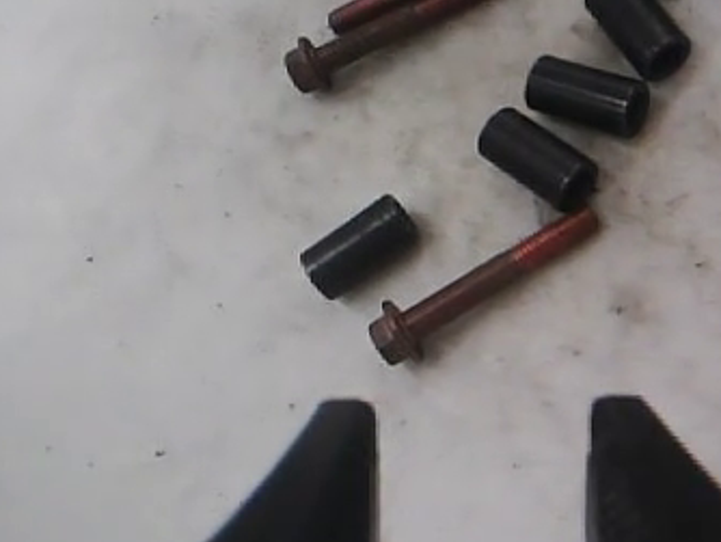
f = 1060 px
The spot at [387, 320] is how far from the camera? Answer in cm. That's 31.0 cm.
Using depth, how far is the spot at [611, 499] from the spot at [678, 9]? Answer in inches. It's about 9.8 in.
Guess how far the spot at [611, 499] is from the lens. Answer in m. Roughly 0.103 m.
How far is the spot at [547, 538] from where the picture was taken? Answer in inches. 11.4 in from the camera.
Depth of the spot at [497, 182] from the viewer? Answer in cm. Approximately 32.3 cm.
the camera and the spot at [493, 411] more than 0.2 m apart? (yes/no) Yes
